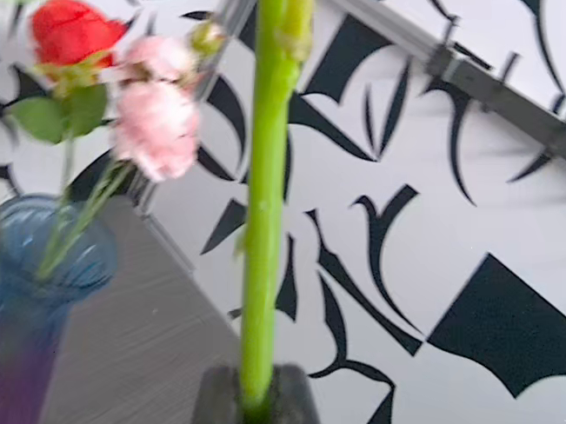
Farther one, the spot at pixel (170,415) or the spot at pixel (34,286)? The spot at pixel (170,415)
What's the as-the-crow-flies distance from the spot at pixel (386,281) to the spot at pixel (317,121)? About 0.217 m
Distance of the spot at pixel (369,185) from the lens? About 0.793 m
How far off is the spot at pixel (317,121) from whoever took this picture? About 0.823 m
Give me the depth of the spot at pixel (522,358). About 0.725 m
